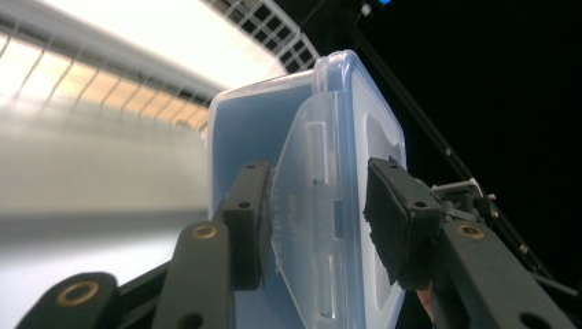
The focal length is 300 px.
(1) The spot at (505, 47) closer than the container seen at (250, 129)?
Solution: No.
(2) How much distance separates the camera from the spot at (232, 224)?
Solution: 7.4 centimetres.
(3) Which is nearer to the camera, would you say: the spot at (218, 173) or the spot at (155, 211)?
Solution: The spot at (218, 173).
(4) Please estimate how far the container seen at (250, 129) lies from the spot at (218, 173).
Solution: 2.8 centimetres.
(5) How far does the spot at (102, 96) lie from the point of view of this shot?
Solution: 38.0 centimetres.
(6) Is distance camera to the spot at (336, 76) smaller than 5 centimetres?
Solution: No.
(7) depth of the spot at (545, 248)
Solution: 101.9 centimetres.
